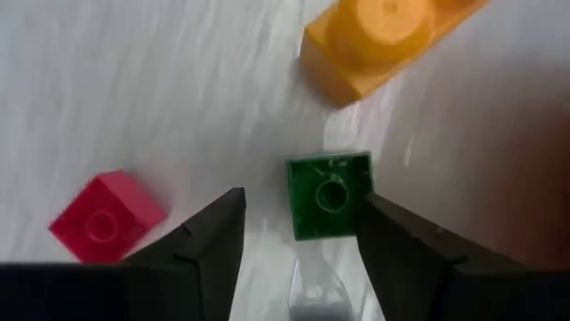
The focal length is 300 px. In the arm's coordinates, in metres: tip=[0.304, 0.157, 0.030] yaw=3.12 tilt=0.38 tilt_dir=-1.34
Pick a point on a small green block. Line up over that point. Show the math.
Small green block: at (330, 196)
Going straight down, the gripper lands at: (301, 199)
Gap right in the picture: about 0.012 m
Gap up in the picture: about 0.001 m
Picture right, in the arm's axes = (cos(yaw), sin(yaw)) = (cos(3.12), sin(3.12)) = (-1.000, 0.022)
Picture up, in the arm's axes = (-sin(yaw), cos(yaw)) = (-0.022, -1.000)
Move = gap right * picture right + gap up * picture up = 0.012 * (-1.000, 0.022) + 0.001 * (-0.022, -1.000) = (-0.012, -0.001) m
Goal = tip + move = (0.304, 0.157) + (-0.012, -0.001) = (0.292, 0.156) m
Length of the move = sqrt((-0.012)^2 + (-0.001)^2) = 0.012 m
Lined up before the move (within 0.02 m)? 0.012 < 0.02, so yes
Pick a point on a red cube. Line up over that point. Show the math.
Red cube: at (109, 217)
Going straight down, the gripper lands at: (301, 199)
Gap right in the picture: about -0.078 m
Gap up in the picture: about -0.008 m
Picture right, in the arm's axes = (cos(yaw), sin(yaw)) = (cos(3.12), sin(3.12)) = (-1.000, 0.022)
Picture up, in the arm's axes = (-sin(yaw), cos(yaw)) = (-0.022, -1.000)
Move = gap right * picture right + gap up * picture up = -0.078 * (-1.000, 0.022) + (-0.008) * (-0.022, -1.000) = (0.078, 0.006) m
Goal = tip + move = (0.304, 0.157) + (0.078, 0.006) = (0.382, 0.163) m
Length of the move = sqrt(0.078^2 + 0.006^2) = 0.078 m
Lined up before the move (within 0.02 m)? 0.078 >= 0.02, so no
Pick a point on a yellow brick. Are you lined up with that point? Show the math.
Yellow brick: at (392, 35)
Going straight down, the gripper lands at: (301, 199)
Gap right in the picture: about 0.025 m
Gap up in the picture: about 0.051 m
Picture right, in the arm's axes = (cos(yaw), sin(yaw)) = (cos(3.12), sin(3.12)) = (-1.000, 0.022)
Picture up, in the arm's axes = (-sin(yaw), cos(yaw)) = (-0.022, -1.000)
Move = gap right * picture right + gap up * picture up = 0.025 * (-1.000, 0.022) + 0.051 * (-0.022, -1.000) = (-0.026, -0.050) m
Goal = tip + move = (0.304, 0.157) + (-0.026, -0.050) = (0.278, 0.107) m
Length of the move = sqrt((-0.026)^2 + (-0.050)^2) = 0.056 m
Lined up (within 0.02 m)? 0.056 >= 0.02, so no
